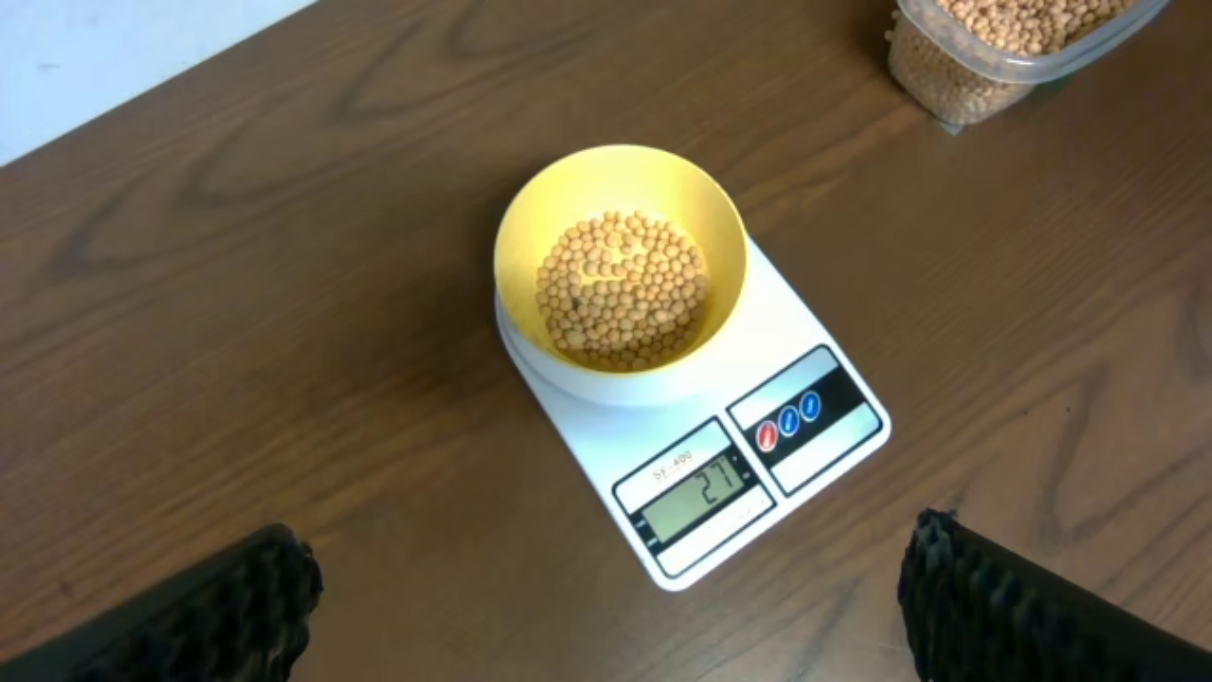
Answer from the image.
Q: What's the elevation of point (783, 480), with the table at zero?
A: 0.016 m.
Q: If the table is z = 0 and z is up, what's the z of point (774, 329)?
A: 0.023 m.
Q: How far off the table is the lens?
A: 0.344 m.
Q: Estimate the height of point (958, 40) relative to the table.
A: 0.071 m.
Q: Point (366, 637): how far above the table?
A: 0.000 m.
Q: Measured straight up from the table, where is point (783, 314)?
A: 0.023 m.
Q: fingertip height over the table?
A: 0.243 m.
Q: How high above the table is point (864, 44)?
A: 0.000 m.
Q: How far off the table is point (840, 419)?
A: 0.018 m.
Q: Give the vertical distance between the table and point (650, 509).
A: 0.018 m.
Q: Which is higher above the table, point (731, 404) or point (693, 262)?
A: Point (693, 262).
